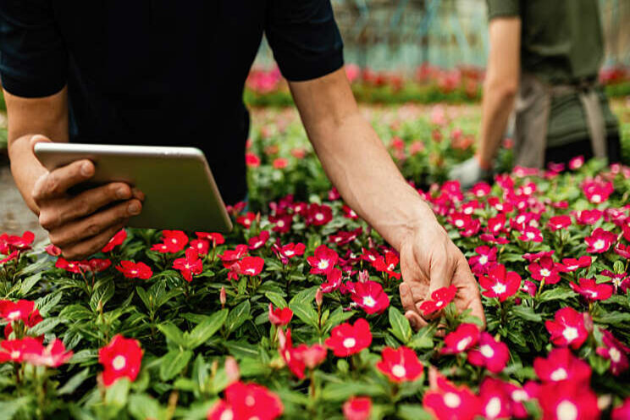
The longest side of the silver tablet seen at (155,179) is approximately 18.8 centimetres.
Looking through the camera, the gray glove seen at (469,173) is about 144.8 centimetres away.
Comparing the silver tablet seen at (155,179) with the red flower seen at (561,367), the nearer to the camera is the red flower.
Along its longest axis, the green leaf seen at (207,328) measures 4.7 centimetres.
